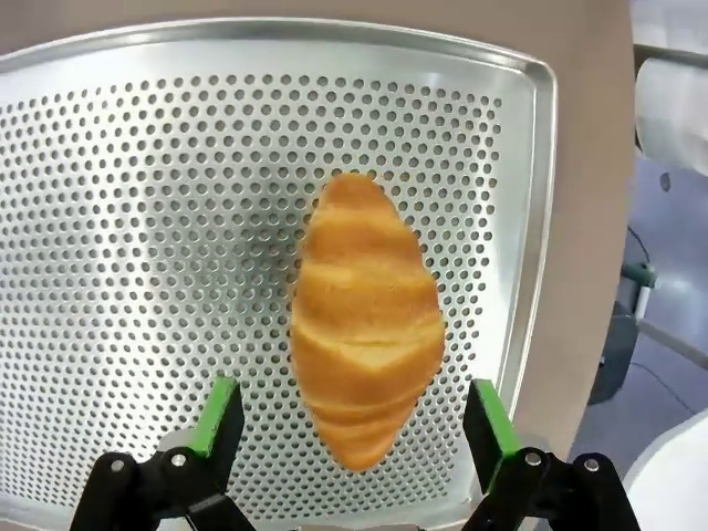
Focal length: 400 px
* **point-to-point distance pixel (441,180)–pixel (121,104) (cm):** 15.7
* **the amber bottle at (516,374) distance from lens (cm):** amber bottle not visible
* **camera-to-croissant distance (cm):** 15.0
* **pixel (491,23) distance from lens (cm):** 17.2
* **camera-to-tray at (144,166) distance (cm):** 15.9
